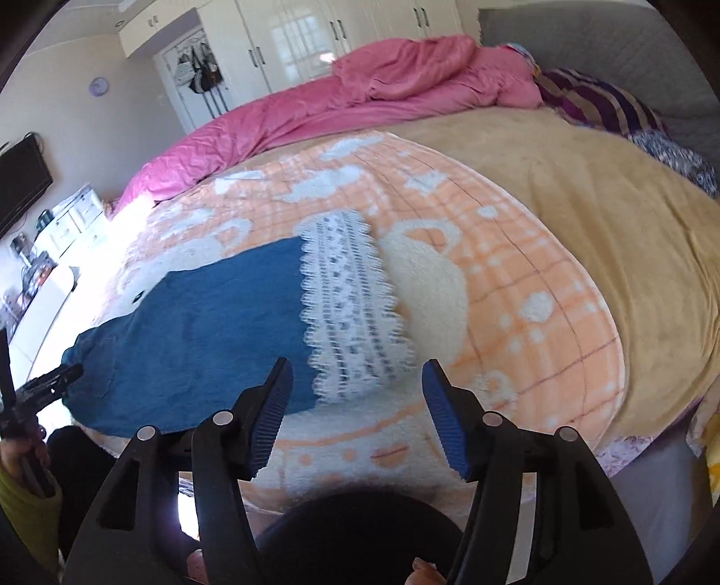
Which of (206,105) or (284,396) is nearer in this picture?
(284,396)

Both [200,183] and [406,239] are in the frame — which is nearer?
[406,239]

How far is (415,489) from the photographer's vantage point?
14.0cm

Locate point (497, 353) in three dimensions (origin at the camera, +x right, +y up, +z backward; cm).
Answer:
(9.2, -3.8, -16.3)

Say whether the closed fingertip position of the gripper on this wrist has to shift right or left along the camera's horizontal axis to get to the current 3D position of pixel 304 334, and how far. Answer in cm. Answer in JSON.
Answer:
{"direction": "left", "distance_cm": 4.1}

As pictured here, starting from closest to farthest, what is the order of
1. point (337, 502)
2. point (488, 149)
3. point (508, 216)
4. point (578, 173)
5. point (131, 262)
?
point (337, 502) < point (508, 216) < point (578, 173) < point (488, 149) < point (131, 262)

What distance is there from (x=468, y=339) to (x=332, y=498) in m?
0.14

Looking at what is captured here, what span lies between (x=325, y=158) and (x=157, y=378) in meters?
0.50

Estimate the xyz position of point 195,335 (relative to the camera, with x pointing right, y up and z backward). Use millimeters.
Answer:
(-165, -39, -244)

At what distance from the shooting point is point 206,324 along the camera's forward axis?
0.25m

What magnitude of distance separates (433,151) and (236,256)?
1.200 feet

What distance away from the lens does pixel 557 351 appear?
146mm

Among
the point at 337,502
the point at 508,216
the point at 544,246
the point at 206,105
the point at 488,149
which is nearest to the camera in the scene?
the point at 337,502

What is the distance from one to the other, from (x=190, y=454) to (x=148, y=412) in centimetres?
21.5

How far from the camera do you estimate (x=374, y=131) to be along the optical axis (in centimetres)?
64.3

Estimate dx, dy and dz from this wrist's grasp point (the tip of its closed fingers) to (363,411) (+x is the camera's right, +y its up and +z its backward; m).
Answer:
(0.003, -0.038, -0.038)

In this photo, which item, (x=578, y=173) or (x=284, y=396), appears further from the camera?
(x=578, y=173)

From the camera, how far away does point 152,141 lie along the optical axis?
199.5cm

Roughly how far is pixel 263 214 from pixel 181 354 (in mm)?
267

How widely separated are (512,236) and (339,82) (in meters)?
0.86

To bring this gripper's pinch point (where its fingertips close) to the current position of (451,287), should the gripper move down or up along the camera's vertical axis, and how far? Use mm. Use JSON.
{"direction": "up", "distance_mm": 43}

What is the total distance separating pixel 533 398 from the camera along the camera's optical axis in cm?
13.9

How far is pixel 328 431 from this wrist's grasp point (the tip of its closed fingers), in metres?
0.07

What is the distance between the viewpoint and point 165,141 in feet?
7.25

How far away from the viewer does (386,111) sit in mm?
657

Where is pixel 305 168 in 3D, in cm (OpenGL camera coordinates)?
(-10.5, 25.8, -51.1)

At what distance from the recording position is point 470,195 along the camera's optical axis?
0.976 feet
